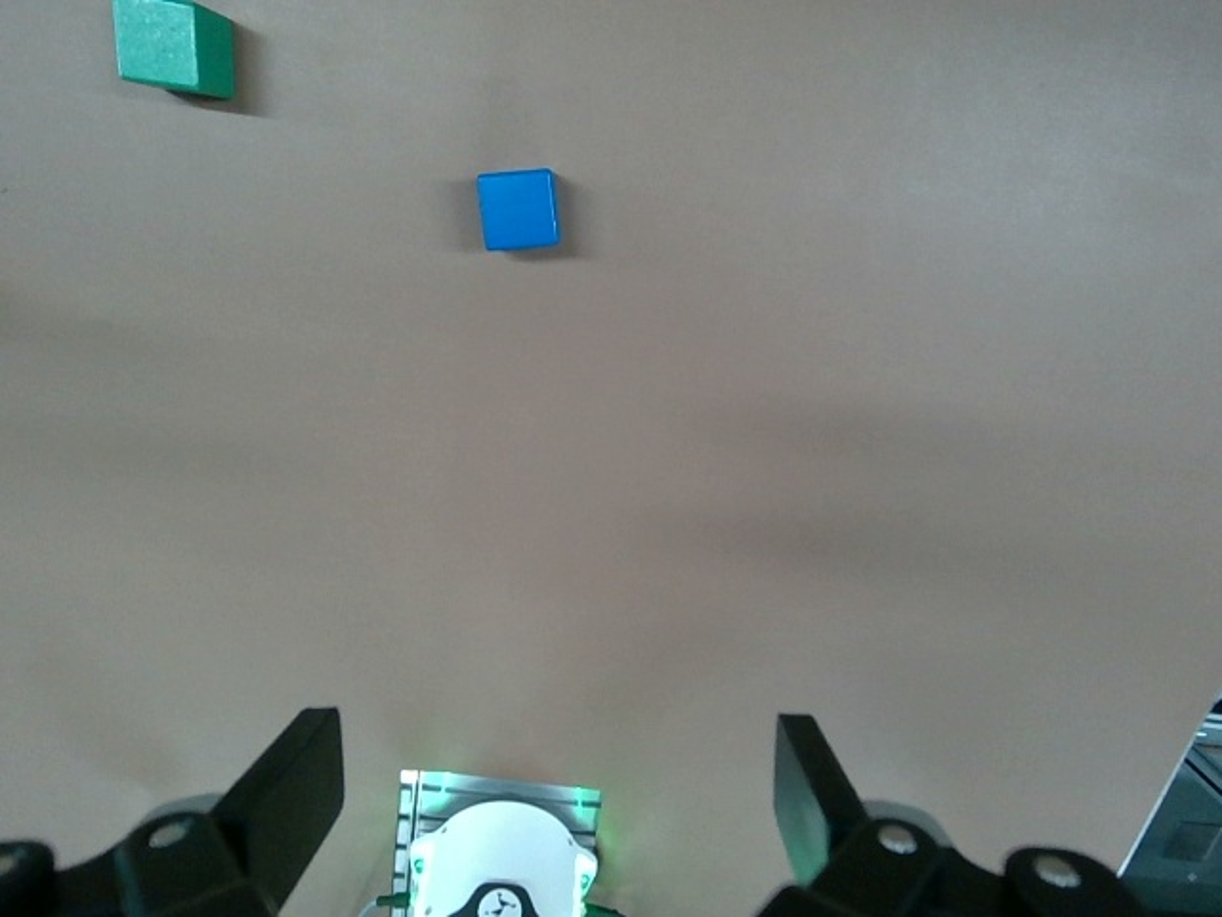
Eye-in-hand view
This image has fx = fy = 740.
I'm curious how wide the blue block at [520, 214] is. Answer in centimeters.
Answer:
About 5cm
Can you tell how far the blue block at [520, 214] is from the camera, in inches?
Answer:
About 20in
